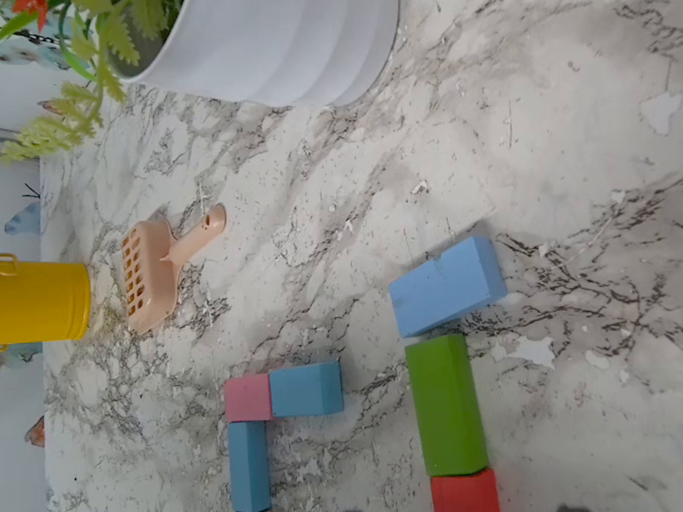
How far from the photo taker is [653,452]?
166 mm

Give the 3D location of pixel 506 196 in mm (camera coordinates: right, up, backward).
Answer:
(79, 27, -222)

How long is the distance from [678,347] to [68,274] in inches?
26.65

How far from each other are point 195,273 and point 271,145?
5.73 inches

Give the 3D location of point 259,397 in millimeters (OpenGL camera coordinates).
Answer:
(-51, -90, -353)

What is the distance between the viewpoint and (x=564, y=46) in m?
0.202

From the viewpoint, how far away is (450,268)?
22.8 centimetres

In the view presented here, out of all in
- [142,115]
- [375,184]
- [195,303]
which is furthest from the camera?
[142,115]

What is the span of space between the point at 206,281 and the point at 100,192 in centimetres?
28.9

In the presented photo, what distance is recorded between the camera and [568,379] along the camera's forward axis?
193mm

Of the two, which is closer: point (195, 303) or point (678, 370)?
point (678, 370)

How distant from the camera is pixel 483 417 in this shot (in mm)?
227

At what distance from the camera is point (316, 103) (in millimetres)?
297

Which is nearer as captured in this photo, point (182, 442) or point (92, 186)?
point (182, 442)

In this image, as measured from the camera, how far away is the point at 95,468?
646 millimetres

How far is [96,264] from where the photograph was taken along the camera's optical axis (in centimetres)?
66.9

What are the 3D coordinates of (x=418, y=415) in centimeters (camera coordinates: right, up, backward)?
(4.0, -7.4, -24.1)

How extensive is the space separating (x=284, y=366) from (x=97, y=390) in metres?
0.383

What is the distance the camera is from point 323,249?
330mm

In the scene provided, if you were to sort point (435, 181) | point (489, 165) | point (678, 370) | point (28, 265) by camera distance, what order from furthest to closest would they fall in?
point (28, 265), point (435, 181), point (489, 165), point (678, 370)

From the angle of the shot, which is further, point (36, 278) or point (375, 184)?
point (36, 278)

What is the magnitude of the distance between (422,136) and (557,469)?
170 mm

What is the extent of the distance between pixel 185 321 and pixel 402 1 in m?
0.321
